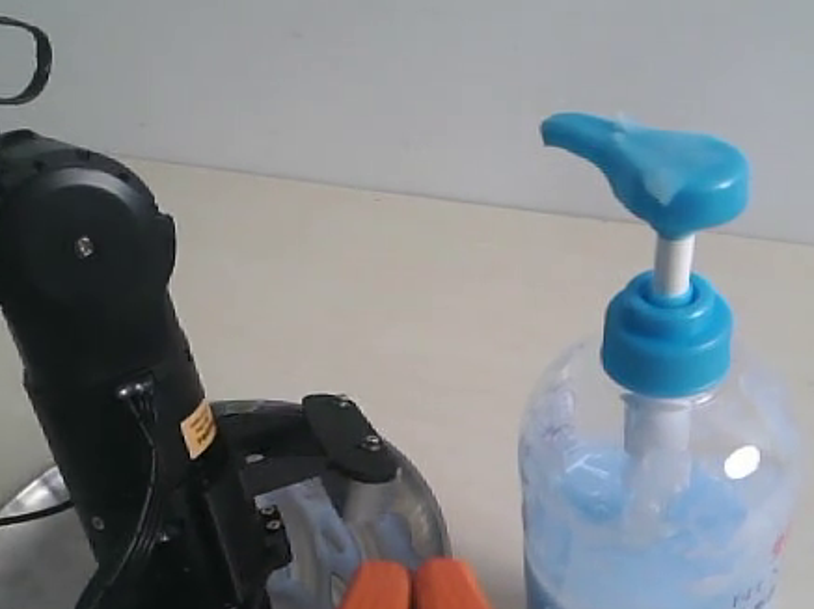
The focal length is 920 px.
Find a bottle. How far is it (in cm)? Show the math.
Location: (664, 583)
Endpoints: (518, 445), (797, 465)
Size in the image = √((797 - 518)² + (465 - 445)²) = 280 px
Physical size ≈ 8.3 cm
Depth = focal length · physical size / size in the image = 920 · 8.3 / 280 = 27.3 cm
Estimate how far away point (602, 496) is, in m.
0.273
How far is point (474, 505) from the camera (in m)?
0.490
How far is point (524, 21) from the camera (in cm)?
60.6
